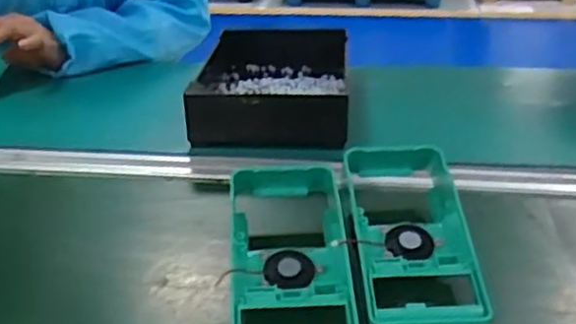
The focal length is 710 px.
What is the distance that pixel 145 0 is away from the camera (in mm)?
1029

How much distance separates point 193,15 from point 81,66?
0.209 metres

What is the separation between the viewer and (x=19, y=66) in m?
0.897

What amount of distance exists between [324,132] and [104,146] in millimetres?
432

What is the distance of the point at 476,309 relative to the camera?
0.460m

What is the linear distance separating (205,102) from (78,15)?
0.355 m

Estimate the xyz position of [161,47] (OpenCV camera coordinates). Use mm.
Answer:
(-178, -162, 1005)

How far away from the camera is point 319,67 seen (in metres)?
0.909

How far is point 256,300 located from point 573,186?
0.328m

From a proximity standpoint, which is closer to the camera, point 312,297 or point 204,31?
point 312,297

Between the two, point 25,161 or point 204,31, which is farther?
point 204,31

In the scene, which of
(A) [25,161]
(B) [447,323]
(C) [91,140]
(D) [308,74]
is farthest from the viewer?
(C) [91,140]

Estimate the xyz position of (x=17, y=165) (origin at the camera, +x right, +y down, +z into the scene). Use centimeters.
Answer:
(-26.1, 0.4, 68.3)

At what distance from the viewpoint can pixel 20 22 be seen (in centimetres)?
86.7

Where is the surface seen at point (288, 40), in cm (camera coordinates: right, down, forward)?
(0.0, -15.3, 90.3)

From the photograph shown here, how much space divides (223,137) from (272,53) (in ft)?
0.805

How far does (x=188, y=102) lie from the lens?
69.2cm

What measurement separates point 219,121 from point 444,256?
27.8 centimetres

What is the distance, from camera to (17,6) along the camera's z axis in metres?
0.980

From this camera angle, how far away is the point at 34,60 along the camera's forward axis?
0.908 m

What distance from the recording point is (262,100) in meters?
0.686

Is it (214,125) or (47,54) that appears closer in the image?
(214,125)

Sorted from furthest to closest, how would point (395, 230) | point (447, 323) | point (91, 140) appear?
1. point (91, 140)
2. point (395, 230)
3. point (447, 323)
